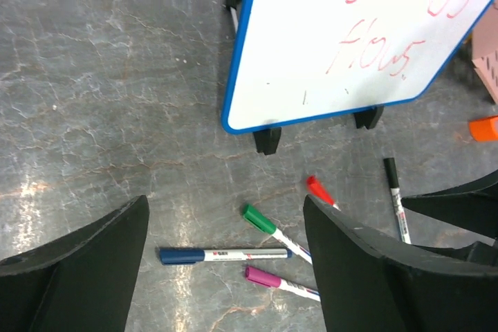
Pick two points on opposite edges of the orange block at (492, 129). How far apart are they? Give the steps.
Real span: about 4.1 cm
Edges: (490, 116), (494, 141)
Span in pixels = sqrt((494 - 490)^2 + (141 - 116)^2) = 25 px
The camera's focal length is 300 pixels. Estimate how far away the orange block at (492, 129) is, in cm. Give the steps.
Depth = focal length * real span / span in pixels = 300 * 4.1 / 25 = 49.2 cm
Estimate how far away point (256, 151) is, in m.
0.317
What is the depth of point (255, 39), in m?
0.218
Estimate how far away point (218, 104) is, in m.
0.302
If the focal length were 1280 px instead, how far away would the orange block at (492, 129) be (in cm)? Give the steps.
Depth = focal length * real span / span in pixels = 1280 * 4.1 / 25 = 209.9 cm
